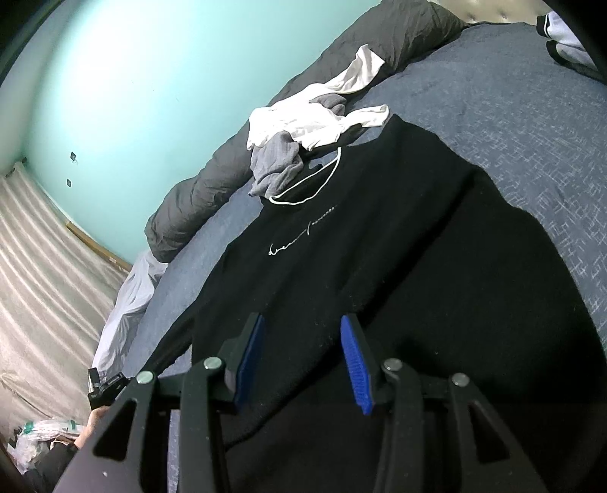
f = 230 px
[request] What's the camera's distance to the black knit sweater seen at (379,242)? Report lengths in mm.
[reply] 201mm
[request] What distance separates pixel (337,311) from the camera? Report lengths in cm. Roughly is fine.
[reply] 19cm
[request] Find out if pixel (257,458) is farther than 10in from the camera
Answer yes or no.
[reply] no
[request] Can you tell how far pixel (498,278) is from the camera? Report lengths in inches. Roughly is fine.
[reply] 5in
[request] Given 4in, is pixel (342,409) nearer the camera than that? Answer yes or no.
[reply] no
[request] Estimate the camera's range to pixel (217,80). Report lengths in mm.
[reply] 839mm
